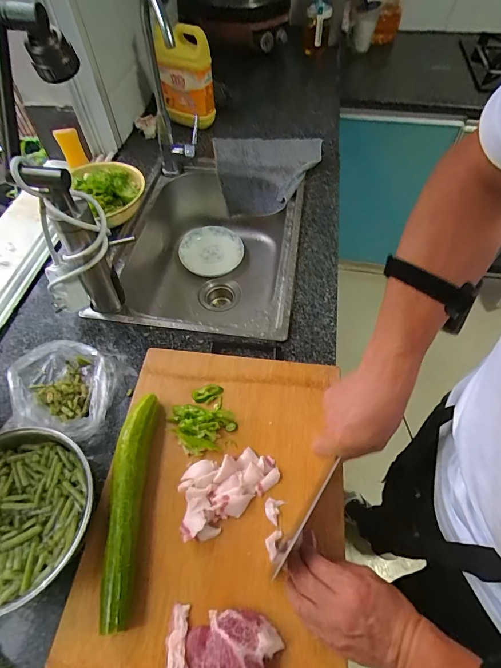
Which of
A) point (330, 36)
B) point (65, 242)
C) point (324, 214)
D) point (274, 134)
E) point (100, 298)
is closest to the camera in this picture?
point (65, 242)

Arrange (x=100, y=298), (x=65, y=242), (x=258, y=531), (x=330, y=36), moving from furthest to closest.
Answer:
(x=330, y=36) → (x=100, y=298) → (x=65, y=242) → (x=258, y=531)

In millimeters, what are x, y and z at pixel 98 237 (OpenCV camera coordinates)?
(-220, -141, 521)

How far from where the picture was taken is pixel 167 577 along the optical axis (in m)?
0.42

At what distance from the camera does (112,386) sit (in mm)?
577

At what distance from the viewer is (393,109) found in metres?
1.19

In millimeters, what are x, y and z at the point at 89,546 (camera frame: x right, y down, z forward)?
(-196, 258, 438)

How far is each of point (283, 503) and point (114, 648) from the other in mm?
238

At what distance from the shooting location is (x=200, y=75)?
91.6 centimetres

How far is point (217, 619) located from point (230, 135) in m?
1.31

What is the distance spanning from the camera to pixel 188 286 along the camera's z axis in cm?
99.3

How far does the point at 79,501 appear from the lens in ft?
1.42

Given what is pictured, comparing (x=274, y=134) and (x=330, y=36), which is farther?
(x=330, y=36)

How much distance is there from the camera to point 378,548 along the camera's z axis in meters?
1.08

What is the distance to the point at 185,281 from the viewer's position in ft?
3.27

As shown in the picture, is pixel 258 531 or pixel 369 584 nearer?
pixel 369 584

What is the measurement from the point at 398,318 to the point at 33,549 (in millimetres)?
480

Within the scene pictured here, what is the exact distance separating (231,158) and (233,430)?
741 millimetres

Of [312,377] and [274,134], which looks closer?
[312,377]

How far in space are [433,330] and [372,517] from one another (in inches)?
36.06

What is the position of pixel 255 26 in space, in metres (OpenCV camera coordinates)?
(0.021, -1.166, 1.365)

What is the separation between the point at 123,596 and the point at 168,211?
92.4cm

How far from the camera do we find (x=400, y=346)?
15.06 inches
